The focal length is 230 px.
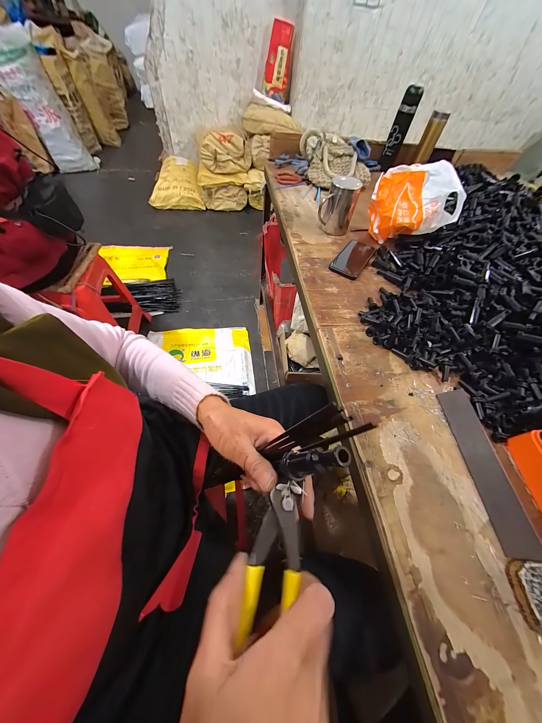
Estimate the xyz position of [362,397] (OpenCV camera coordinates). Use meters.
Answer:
(0.154, 0.061, 0.391)

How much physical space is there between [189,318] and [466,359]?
1320 millimetres

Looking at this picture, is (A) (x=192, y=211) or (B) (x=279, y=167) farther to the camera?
(A) (x=192, y=211)

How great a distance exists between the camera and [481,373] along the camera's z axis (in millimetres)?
423

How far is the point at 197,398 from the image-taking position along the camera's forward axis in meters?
0.278

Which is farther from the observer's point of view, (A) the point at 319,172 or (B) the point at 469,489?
(A) the point at 319,172

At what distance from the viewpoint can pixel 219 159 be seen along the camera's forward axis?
175.6cm

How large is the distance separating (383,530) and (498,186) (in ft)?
3.492

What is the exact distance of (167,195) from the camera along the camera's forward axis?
1.899m

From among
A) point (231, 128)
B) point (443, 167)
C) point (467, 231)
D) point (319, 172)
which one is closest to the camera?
point (443, 167)

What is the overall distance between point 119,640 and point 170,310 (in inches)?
53.60

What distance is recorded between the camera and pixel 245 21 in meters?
1.512

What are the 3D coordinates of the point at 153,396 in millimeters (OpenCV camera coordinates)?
(-174, 51, 342)

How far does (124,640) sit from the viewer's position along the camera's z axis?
27.5cm

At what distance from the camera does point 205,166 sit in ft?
5.872

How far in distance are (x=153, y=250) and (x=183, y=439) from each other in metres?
1.686

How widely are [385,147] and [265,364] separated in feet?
3.372

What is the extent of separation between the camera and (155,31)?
5.052ft

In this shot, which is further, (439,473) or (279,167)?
(279,167)

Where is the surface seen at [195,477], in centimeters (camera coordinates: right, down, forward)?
(-13.1, 20.0, 39.9)

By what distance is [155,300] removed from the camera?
1380mm

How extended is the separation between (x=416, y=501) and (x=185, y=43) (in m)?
2.816

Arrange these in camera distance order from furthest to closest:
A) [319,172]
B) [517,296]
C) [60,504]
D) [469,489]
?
[319,172] → [517,296] → [469,489] → [60,504]
